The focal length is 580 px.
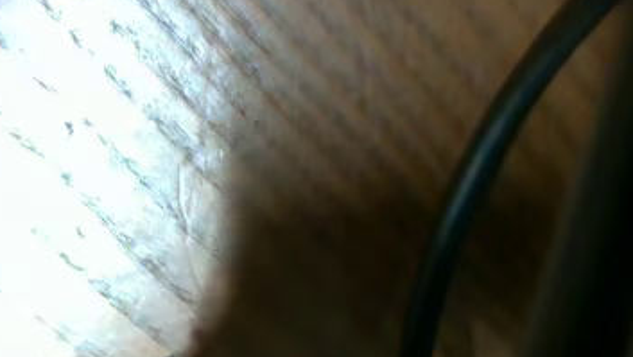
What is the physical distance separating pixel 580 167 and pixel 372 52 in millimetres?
31

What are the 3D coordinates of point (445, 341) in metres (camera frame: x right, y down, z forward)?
(0.020, 0.025, 0.088)

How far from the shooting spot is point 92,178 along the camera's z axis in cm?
8.3

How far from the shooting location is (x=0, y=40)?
7.7 centimetres

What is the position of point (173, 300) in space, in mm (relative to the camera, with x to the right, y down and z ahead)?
(-21, 18, 89)

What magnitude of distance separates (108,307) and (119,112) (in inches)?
1.22

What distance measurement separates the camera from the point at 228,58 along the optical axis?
0.247 ft

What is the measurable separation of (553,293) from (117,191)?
0.209ft

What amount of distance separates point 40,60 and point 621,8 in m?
0.07

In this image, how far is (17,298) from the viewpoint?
91mm

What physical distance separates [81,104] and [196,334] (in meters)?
0.04

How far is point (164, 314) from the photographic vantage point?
0.09 meters

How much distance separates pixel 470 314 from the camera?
8.6 cm

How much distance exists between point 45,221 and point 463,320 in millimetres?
63

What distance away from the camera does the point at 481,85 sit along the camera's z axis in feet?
0.24

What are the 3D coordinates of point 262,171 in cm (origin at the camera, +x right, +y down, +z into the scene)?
(-0.7, -0.1, 8.0)

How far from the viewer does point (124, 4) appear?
74 millimetres

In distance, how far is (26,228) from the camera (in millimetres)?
86
